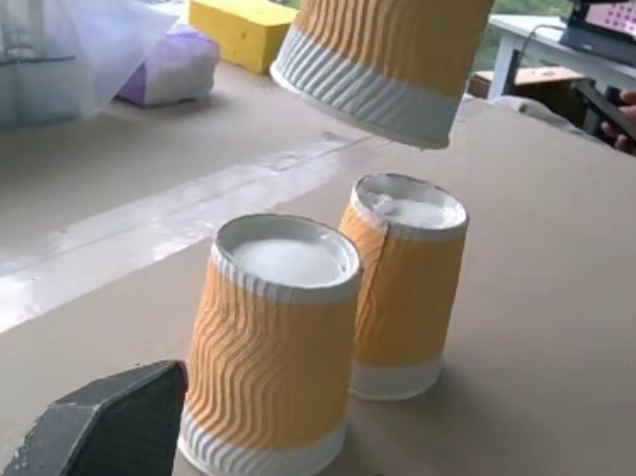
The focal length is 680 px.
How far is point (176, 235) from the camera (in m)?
0.385
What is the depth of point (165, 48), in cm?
51.9
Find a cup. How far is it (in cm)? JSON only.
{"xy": [272, 354], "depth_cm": 22.6}
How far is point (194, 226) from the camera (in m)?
0.398
